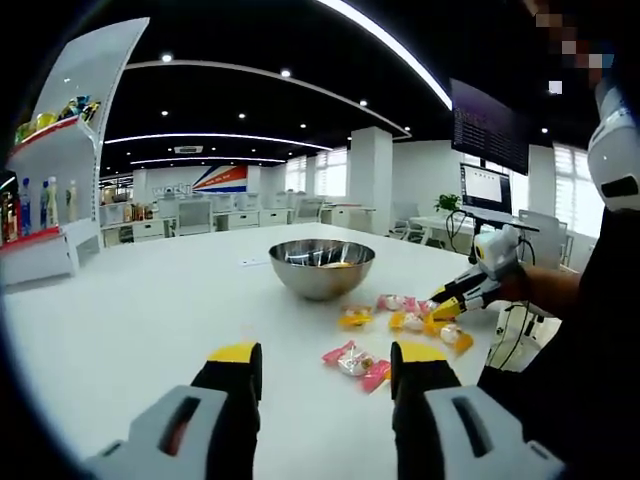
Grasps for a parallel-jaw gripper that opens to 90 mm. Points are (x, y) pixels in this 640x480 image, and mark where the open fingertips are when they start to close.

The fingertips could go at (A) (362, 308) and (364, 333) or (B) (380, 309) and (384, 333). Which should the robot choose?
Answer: A

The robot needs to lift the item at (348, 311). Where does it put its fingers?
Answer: [[336, 319], [377, 322]]

